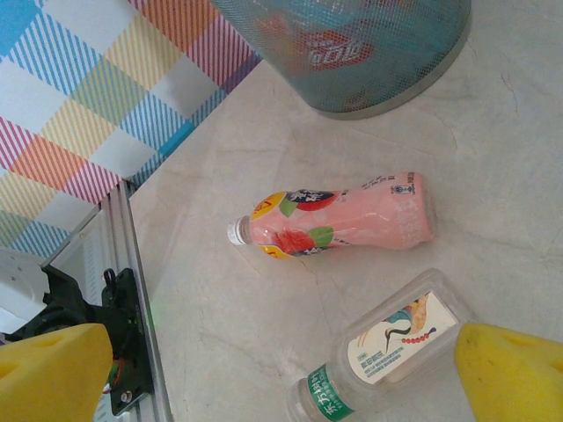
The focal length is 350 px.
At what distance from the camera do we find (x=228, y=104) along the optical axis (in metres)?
0.568

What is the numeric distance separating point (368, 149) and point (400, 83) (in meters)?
0.073

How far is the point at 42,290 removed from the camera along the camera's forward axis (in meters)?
0.379

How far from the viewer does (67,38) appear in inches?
19.27

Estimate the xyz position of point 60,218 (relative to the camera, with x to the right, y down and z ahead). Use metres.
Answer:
(-0.435, 0.012, 0.687)

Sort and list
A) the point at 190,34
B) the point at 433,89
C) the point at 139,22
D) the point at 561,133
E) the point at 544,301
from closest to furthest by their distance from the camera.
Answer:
the point at 544,301
the point at 561,133
the point at 433,89
the point at 139,22
the point at 190,34

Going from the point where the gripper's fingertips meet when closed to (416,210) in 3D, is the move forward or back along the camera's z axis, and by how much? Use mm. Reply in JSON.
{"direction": "forward", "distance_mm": 175}

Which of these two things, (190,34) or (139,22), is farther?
(190,34)

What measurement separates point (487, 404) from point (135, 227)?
23.00 inches

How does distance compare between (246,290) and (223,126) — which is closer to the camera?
(246,290)

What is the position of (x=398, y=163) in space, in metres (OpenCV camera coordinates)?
(0.123, -0.050, 0.351)

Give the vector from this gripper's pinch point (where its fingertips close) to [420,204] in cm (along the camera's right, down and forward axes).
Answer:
(10.9, -4.1, 17.4)

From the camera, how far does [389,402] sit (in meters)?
0.274

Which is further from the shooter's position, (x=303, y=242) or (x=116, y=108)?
(x=116, y=108)

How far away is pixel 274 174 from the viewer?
1.460 ft

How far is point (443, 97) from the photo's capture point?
350 millimetres

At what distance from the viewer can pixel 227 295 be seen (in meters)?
0.413

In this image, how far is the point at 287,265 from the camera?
381 millimetres

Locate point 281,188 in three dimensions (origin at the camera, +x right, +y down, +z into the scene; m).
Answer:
(0.006, -0.029, 0.428)

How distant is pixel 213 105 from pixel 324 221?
0.438m

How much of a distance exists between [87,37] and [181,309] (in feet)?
1.357

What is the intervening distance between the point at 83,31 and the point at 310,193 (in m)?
0.427

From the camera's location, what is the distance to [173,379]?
1.350 feet

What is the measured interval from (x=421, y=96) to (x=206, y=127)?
0.347 metres

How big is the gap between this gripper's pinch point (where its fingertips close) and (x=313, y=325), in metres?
0.257

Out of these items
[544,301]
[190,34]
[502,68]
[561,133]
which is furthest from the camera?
[190,34]

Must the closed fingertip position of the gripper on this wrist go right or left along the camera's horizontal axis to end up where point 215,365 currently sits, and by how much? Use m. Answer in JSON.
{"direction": "left", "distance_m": 0.070}
